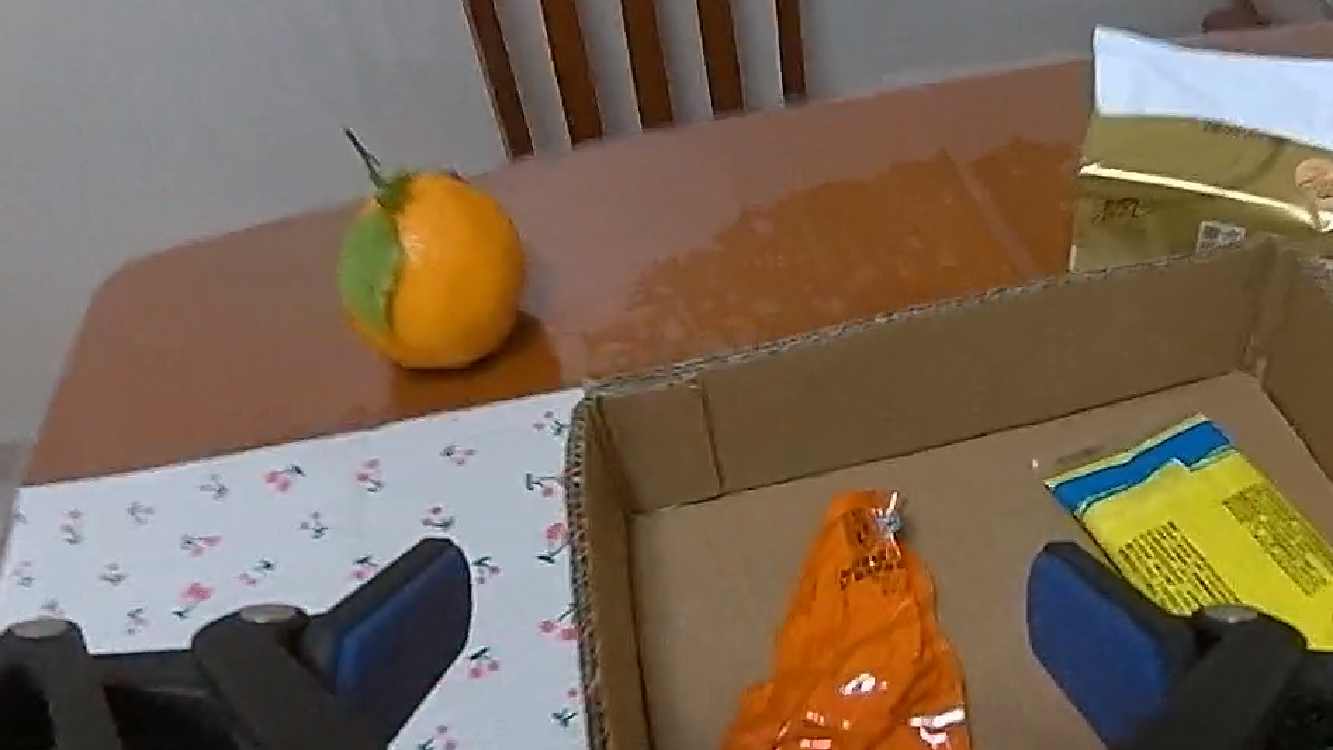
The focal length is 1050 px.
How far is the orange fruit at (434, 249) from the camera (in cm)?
43.6
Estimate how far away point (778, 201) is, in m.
0.511
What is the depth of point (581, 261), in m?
0.491
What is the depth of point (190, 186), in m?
1.214
